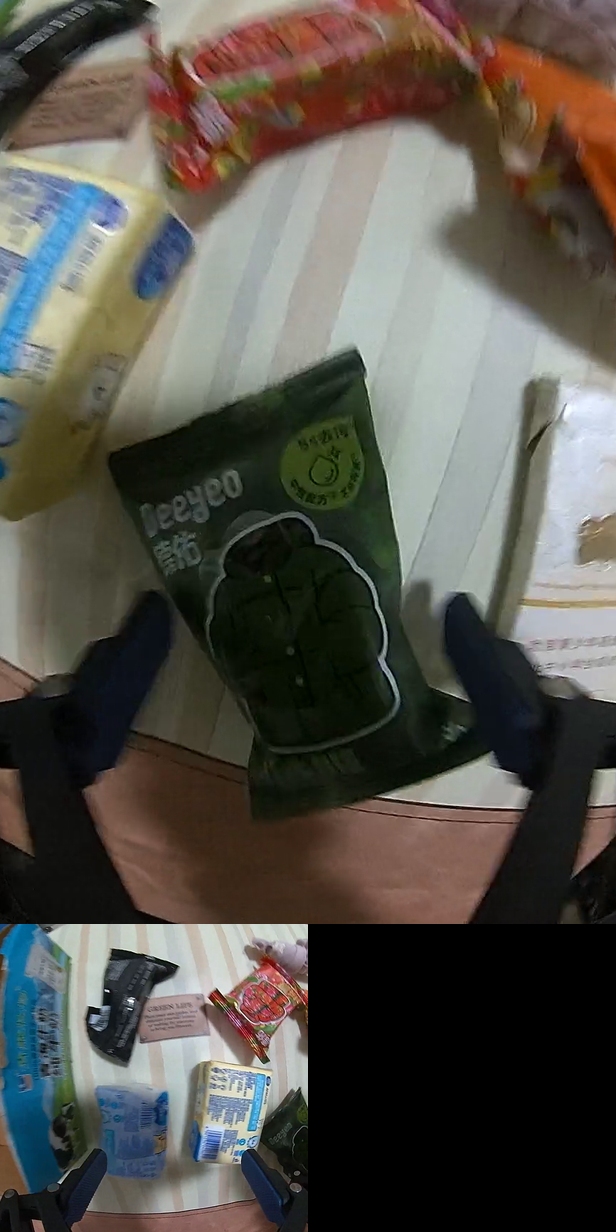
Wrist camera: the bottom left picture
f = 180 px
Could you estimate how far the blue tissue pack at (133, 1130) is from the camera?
~17.0 cm.
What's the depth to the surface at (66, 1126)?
~17.1 cm.
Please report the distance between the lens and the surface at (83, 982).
~20.2 cm.
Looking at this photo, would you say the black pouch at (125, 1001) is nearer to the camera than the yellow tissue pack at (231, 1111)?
No.
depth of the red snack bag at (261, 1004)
~15.7 cm.
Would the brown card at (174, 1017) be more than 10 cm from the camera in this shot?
Yes.
